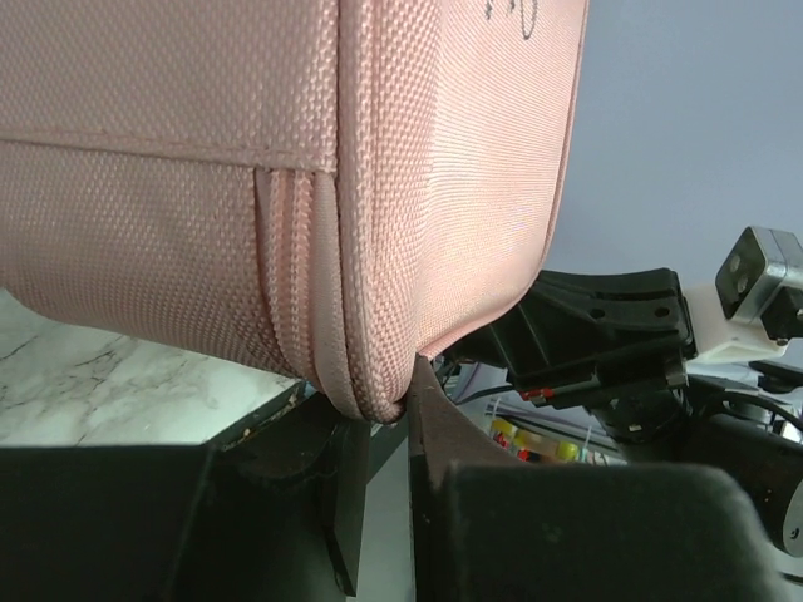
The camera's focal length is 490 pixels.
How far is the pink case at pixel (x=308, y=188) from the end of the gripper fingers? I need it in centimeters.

8.3 centimetres

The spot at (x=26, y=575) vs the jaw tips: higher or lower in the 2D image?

lower

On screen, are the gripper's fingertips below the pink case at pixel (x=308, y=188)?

yes

